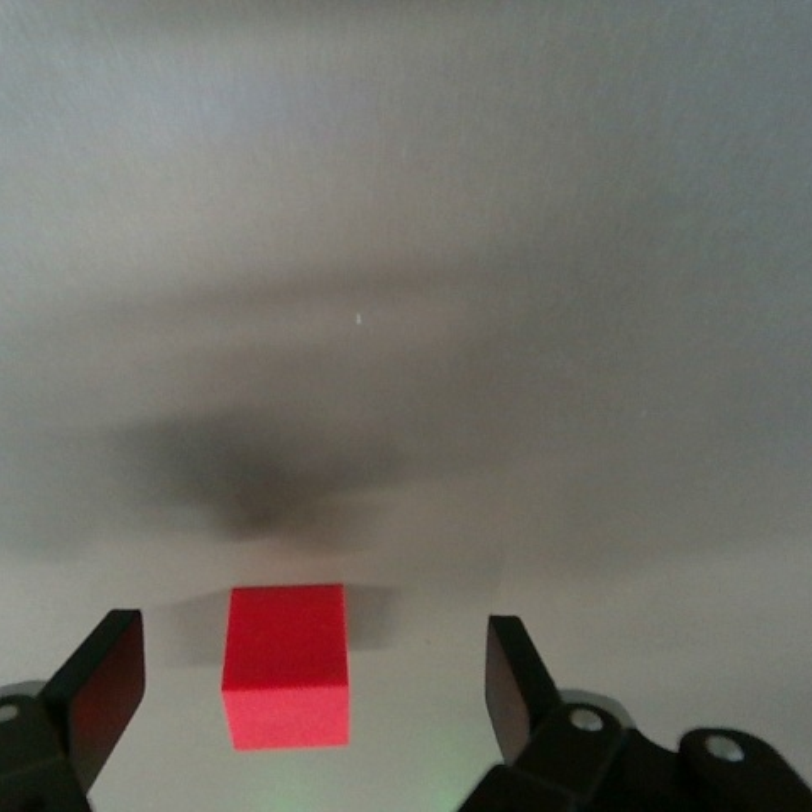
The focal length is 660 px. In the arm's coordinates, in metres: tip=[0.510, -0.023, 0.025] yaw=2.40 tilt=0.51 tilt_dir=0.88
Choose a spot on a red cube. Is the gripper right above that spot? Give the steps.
Red cube: at (286, 665)
Spot straight below the gripper: (315, 561)
Error right in the picture ≈ -0.008 m
Error up in the picture ≈ -0.017 m
Picture right, in the arm's axes = (cos(yaw), sin(yaw)) = (cos(2.40), sin(2.40)) = (-0.737, 0.675)
Picture up, in the arm's axes = (-sin(yaw), cos(yaw)) = (-0.675, -0.737)
Move = error right × picture right + error up × picture up = -0.008 × (-0.737, 0.675) + (-0.017) × (-0.675, -0.737) = (0.017, 0.007) m
New position = tip + move = (0.510, -0.023) + (0.017, 0.007) = (0.527, -0.016) m
Distance to move = √(0.017² + 0.007²) = 0.018 m
Lined up (within 0.02 m)? 0.018 < 0.02, so yes
